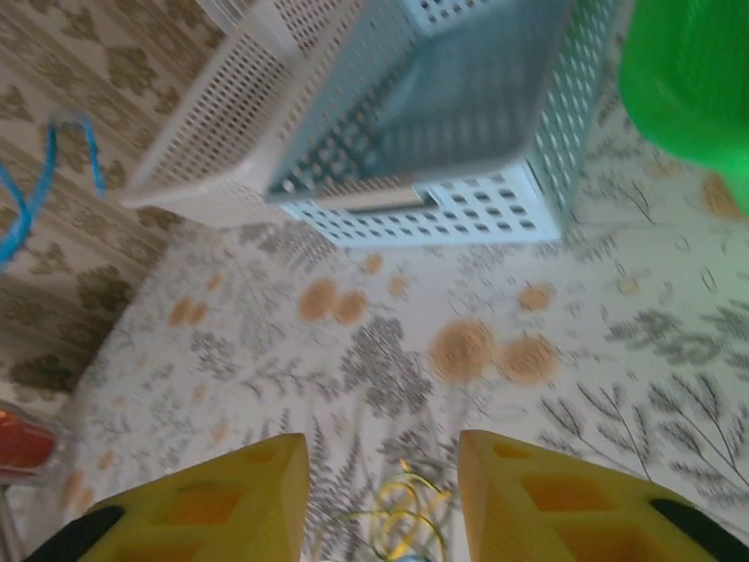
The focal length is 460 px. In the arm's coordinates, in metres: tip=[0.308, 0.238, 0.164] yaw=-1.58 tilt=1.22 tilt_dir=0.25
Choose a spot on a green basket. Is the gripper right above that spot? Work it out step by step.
Green basket: at (685, 67)
Where the gripper would land: (586, 555)
Gap right in the picture ≈ 0.109 m
Gap up in the picture ≈ 0.150 m
Picture right, in the arm's axes = (cos(yaw), sin(yaw)) = (cos(-1.58), sin(-1.58)) = (-0.009, -1.000)
Picture up, in the arm's axes = (-sin(yaw), cos(yaw)) = (1.000, -0.009)
Move = gap right · picture right + gap up · picture up = 0.109 · (-0.009, -1.000) + 0.150 · (1.000, -0.009) = (0.149, -0.110) m
New position = tip + move = (0.308, 0.238) + (0.149, -0.110) = (0.457, 0.128) m
Distance to move = √(0.149² + (-0.110)²) = 0.185 m
Lined up (within 0.02 m)? 0.185 ≥ 0.02, so no
